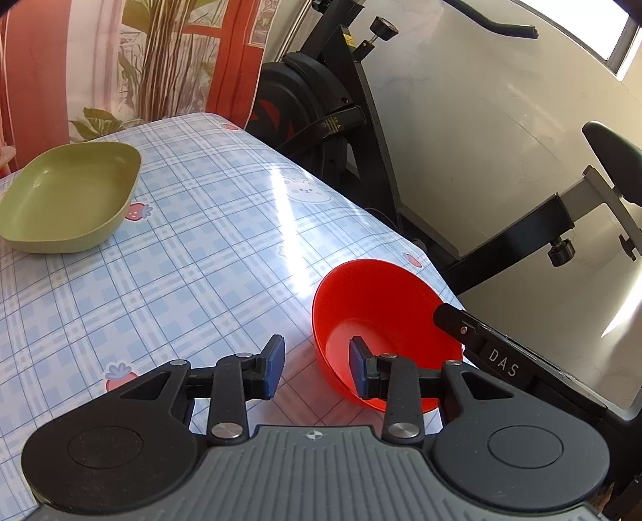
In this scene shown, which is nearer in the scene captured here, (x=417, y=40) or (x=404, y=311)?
(x=404, y=311)

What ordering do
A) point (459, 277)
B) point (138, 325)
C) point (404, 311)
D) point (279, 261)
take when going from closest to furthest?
1. point (138, 325)
2. point (404, 311)
3. point (279, 261)
4. point (459, 277)

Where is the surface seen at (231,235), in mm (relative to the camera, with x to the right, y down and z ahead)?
(-74, -32, 260)

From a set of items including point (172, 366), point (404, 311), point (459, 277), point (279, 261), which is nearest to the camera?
point (172, 366)

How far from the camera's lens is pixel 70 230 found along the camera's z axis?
0.20 metres

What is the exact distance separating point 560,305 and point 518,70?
0.64 meters

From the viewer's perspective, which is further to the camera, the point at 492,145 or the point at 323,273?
the point at 492,145

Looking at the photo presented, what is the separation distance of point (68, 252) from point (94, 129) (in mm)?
380

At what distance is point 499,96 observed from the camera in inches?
22.16

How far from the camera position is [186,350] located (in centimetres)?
18.5

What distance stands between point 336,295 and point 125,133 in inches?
13.92

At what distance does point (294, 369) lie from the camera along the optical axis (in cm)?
20.3

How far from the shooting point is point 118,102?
39.1 centimetres

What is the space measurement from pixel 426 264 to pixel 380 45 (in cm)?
74.0

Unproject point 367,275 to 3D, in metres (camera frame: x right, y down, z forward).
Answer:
(0.039, 0.003, 0.220)

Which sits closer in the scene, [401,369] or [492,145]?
[401,369]

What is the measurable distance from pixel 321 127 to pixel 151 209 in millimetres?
448

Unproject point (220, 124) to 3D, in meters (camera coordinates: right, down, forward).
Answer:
(-0.138, -0.218, 0.391)

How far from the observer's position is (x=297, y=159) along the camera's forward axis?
0.67m

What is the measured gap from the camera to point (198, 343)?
0.19m

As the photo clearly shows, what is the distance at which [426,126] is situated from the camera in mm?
736

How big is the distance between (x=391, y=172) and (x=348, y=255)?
1.201ft

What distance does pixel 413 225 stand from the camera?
59.1 cm
